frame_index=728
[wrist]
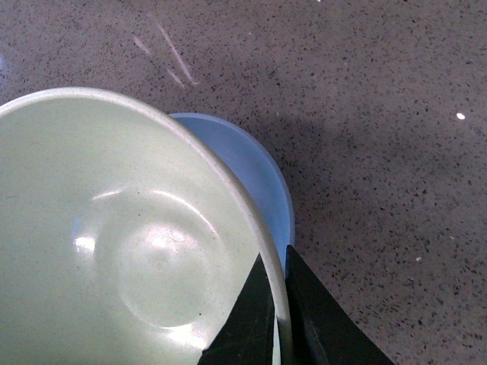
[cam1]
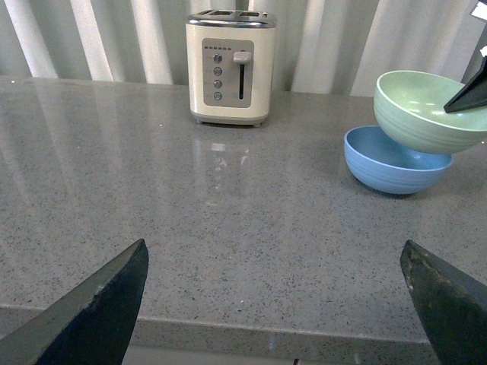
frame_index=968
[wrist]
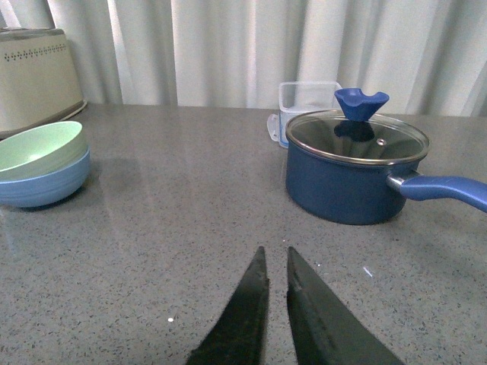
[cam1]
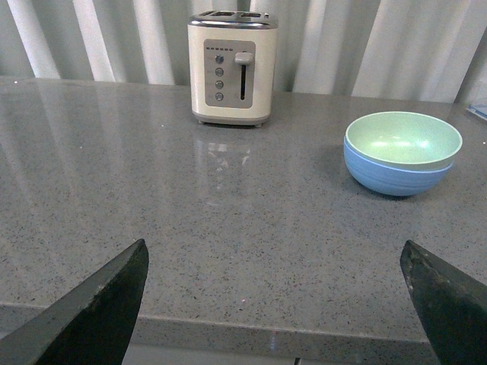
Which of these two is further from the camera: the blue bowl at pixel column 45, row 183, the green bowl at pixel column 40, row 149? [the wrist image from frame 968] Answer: the green bowl
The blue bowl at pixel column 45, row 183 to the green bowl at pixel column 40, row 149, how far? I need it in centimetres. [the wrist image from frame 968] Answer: 12.8cm
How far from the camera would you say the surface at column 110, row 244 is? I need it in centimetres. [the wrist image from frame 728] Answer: 14.4cm
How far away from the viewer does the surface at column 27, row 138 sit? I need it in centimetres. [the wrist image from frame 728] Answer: 10.9cm
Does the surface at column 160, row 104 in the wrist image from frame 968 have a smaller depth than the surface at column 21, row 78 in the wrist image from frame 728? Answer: no
